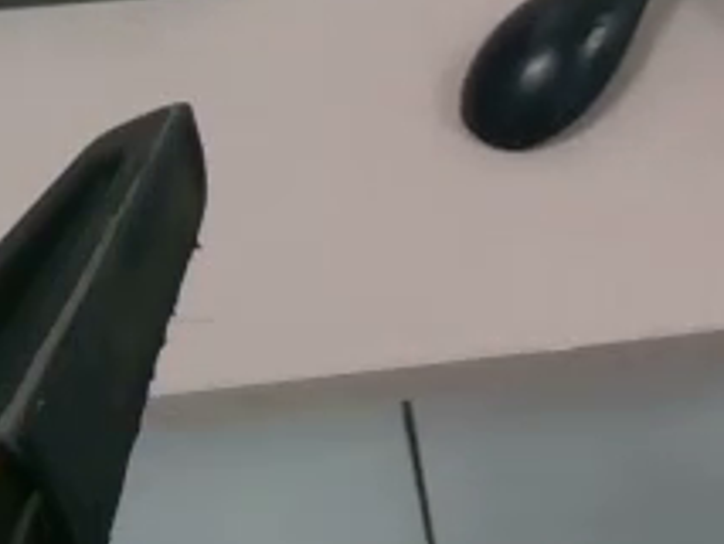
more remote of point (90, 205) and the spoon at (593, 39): the spoon at (593, 39)
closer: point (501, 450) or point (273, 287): point (273, 287)
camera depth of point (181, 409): 28.2 cm
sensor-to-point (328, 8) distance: 34.9 cm
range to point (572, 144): 30.7 cm
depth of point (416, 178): 30.6 cm
